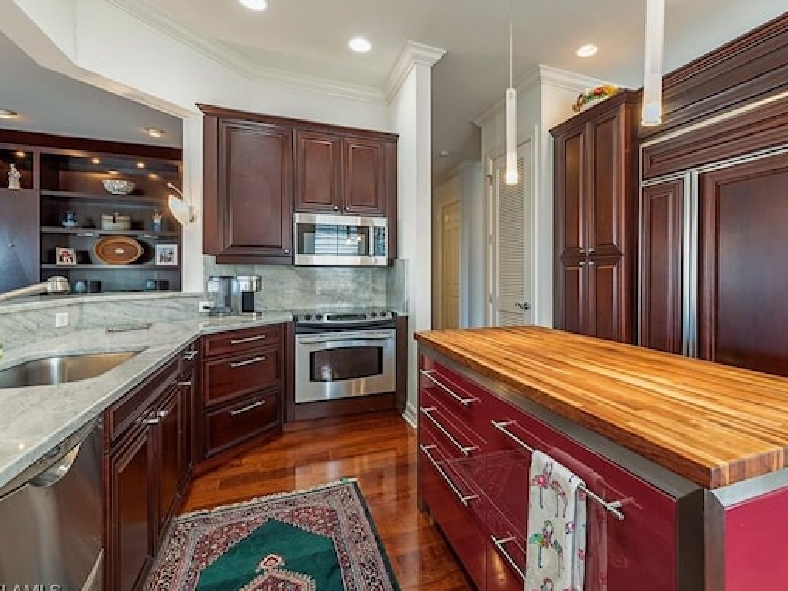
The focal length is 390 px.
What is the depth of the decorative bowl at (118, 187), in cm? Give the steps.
Opposite edges: (102, 185), (135, 188)
Physical size ≈ 39.3 cm
Size in the image = √((135 − 102)² + (188 − 185)²) = 33 px
Depth = focal length × physical size / size in the image = 390 × 39.3 / 33 = 464.5 cm
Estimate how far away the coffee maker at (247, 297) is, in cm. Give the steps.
Opposite edges: (249, 274), (249, 314)
Physical size ≈ 31.8 cm
Size in the image = 314 − 274 = 40 px
Depth = focal length × physical size / size in the image = 390 × 31.8 / 40 = 310.1 cm
